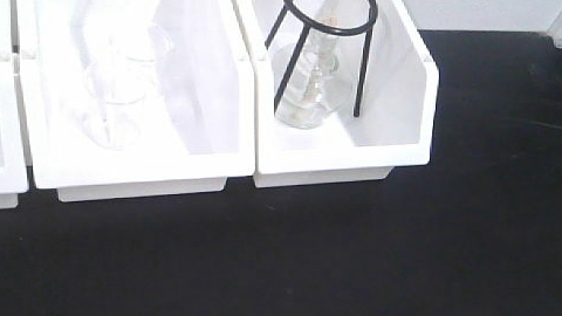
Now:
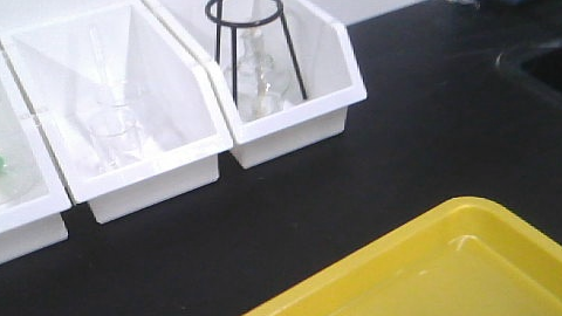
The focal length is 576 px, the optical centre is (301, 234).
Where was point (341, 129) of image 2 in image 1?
[382, 176]
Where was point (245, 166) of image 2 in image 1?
[258, 186]
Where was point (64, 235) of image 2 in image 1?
[13, 205]
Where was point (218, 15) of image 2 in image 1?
out of view
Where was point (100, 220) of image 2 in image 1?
[63, 199]
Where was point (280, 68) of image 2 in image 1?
[343, 77]
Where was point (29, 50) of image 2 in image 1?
out of view
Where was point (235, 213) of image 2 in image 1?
[226, 247]
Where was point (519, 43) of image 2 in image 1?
out of view
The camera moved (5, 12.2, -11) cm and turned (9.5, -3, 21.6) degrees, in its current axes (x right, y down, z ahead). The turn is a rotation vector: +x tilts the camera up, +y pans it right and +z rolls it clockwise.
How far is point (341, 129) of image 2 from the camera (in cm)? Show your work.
Match in image 1: (382, 176)
Lens distortion: small
Corrected for the turn = (382, 176) rotated by (-9.5, 3, -21.6) degrees = (402, 238)
Disparity in y = 238 - 129 = 109 px
Pixels from centre = 238 - 234 = 4 px
Depth = (focal length * move down - pixels from centre * move ahead) / disparity = (576 * 12.2 - 4 * (-11)) / 109 = (7027.2 - (-44)) / 109 = 7071.2 / 109 = 64.9 cm
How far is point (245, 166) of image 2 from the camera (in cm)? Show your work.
Match in image 1: (258, 186)
Lens distortion: small
Corrected for the turn = (258, 186) rotated by (-9.5, 3, -21.6) degrees = (291, 293)
Disparity in y = 293 - 166 = 127 px
Pixels from centre = 293 - 234 = 59 px
Depth = (focal length * move down - pixels from centre * move ahead) / disparity = (576 * 12.2 - 59 * (-11)) / 127 = (7027.2 - (-649)) / 127 = 7676.2 / 127 = 60.4 cm
